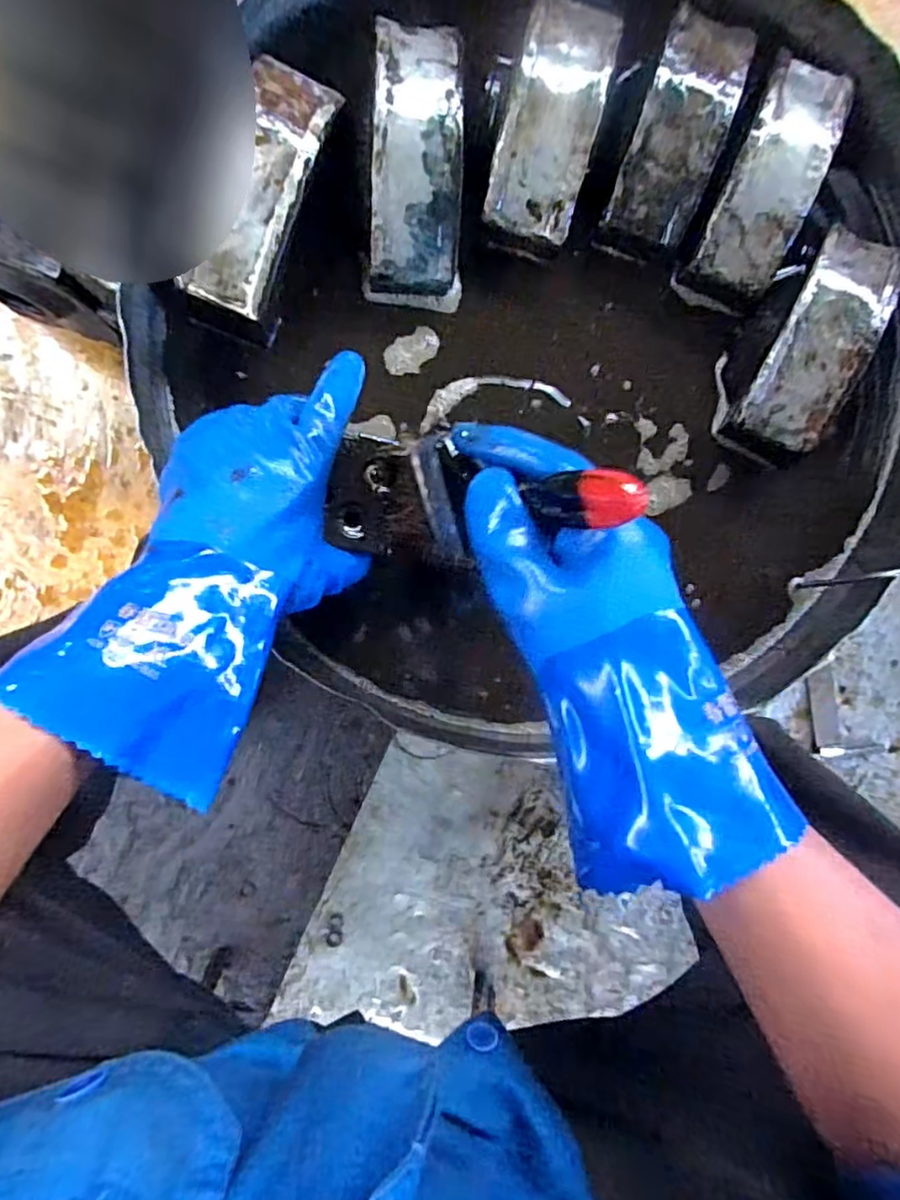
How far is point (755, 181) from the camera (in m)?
0.421
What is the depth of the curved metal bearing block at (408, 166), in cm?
43.3
